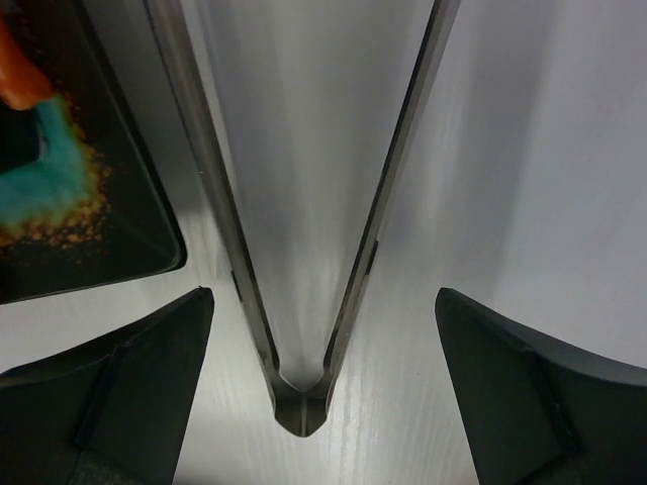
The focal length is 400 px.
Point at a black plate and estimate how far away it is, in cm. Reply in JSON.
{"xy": [115, 232], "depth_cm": 12.7}
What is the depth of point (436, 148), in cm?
13.4
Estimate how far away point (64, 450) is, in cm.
6.7
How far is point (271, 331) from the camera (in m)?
0.171
